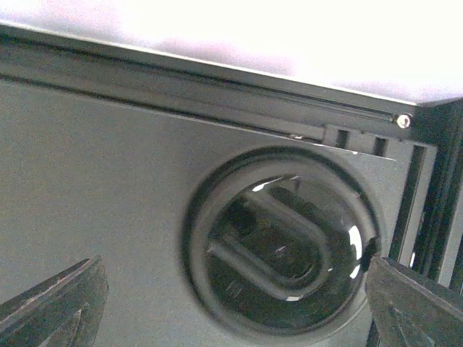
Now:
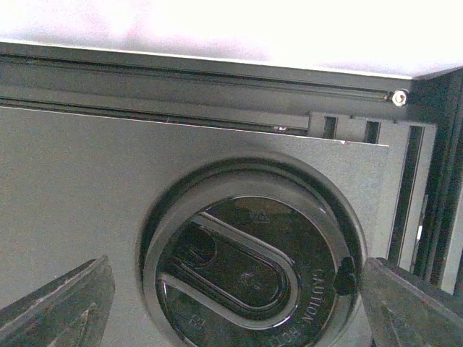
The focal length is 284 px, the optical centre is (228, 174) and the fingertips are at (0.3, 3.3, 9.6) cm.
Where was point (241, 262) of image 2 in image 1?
[278, 238]
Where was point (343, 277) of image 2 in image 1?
[368, 256]
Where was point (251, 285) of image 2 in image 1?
[285, 259]
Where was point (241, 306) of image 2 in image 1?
[275, 277]
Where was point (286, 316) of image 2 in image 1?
[314, 289]
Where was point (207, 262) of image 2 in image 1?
[248, 235]
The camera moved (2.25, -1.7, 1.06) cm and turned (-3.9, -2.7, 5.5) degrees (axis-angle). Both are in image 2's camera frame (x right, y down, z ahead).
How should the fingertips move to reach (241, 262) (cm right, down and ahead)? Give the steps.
Match in image 1: (278, 238)
Lens distortion: small
With the camera's turn undone = (278, 238) rotated by (3.9, 2.7, -5.5) degrees = (296, 213)
Disparity in x = 296 − 241 = 55 px
Pixels from centre = 296 − 228 = 68 px
Depth = (focal length × move right − pixels from centre × move ahead) ÷ disparity = (284 × 2.25 − 68 × 1.06) ÷ 55 = (639 − 72.08) ÷ 55 = 566.92 ÷ 55 = 10.3 cm
Right of the camera = (x − centre x) × depth ÷ focal length = (241 − 228) × 10.3 ÷ 284 = 0.5 cm
Down from the camera = (y − centre y) × depth ÷ focal length = (262 − 174) × 10.3 ÷ 284 = 3.2 cm
Offset = (right, down, depth) − fingertips = (0.5, 3.2, 10.3) − (0.3, 3.3, 9.6) = (0.2, -0.1, 0.7) cm
Would the fingertips close on that exact spot? maybe
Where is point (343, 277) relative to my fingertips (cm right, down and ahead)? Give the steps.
Match in image 1: (368, 256)
Lens distortion: small
With the camera's turn undone = (368, 256) rotated by (3.9, 2.7, -5.5) degrees = (389, 223)
Disparity in y = 223 − 277 = -54 px
Pixels from centre = 223 − 174 = 49 px
Depth = (focal length × move down − pixels from centre × move ahead) ÷ disparity = (284 × (-1.7) − 49 × 1.06) ÷ (-54) = (-482.8 − 51.94) ÷ (-54) = -534.74 ÷ (-54) = 9.9 cm
Right of the camera = (x − centre x) × depth ÷ focal length = (343 − 228) × 9.9 ÷ 284 = 4.0 cm
Down from the camera = (y − centre y) × depth ÷ focal length = (277 − 174) × 9.9 ÷ 284 = 3.6 cm
Offset = (right, down, depth) − fingertips = (4.0, 3.6, 9.9) − (0.3, 3.3, 9.6) = (3.7, 0.3, 0.3) cm
Would the fingertips close on that exact spot? maybe
